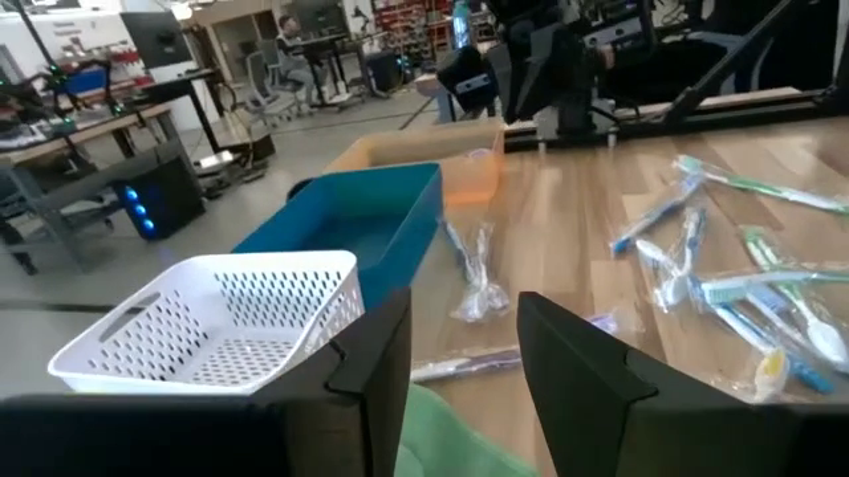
[request] In the gripper frame, how far must I translate up or down so I'm aligned with the green cloth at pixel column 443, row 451 in millimeters?
[reply] down by 161 mm
[request] Horizontal alignment with the white basket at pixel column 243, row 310 requires moving which way, left or right?
[reply] left
[request] The white basket: how far in front of the fingers, along the direction the hand points in millimeters?
[reply] roughly 271 mm
[request] how far ahead along the gripper direction is the green cloth
Use millimeters.
[reply] roughly 112 mm
